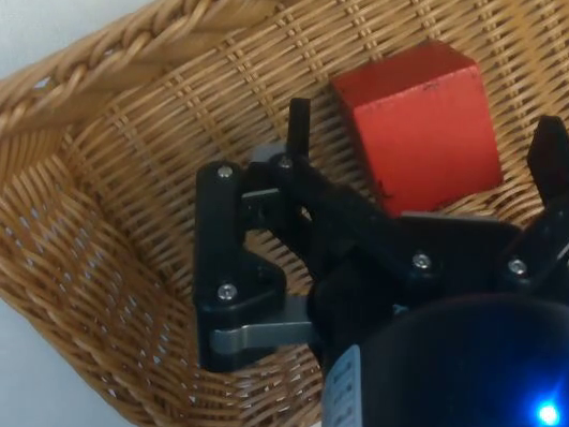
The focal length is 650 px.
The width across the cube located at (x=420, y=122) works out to 5.1 centimetres.
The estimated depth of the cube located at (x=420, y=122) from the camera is 24.5 centimetres.
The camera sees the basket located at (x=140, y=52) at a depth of 22.2 centimetres.
